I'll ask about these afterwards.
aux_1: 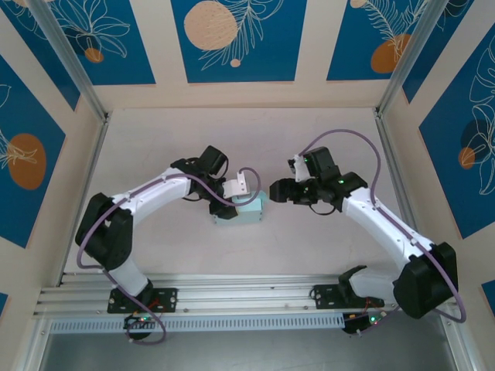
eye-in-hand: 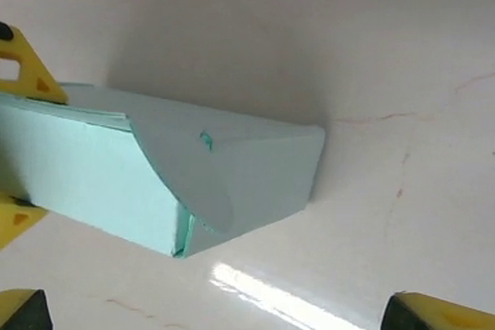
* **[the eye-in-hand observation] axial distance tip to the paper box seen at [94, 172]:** 8.7 centimetres
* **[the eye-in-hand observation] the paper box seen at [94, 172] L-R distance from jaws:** 4.3 centimetres to the left
